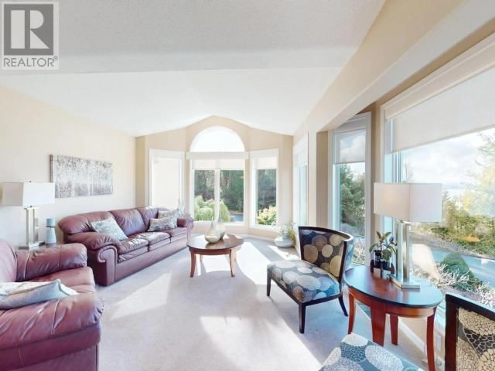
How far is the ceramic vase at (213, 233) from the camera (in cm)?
374.4
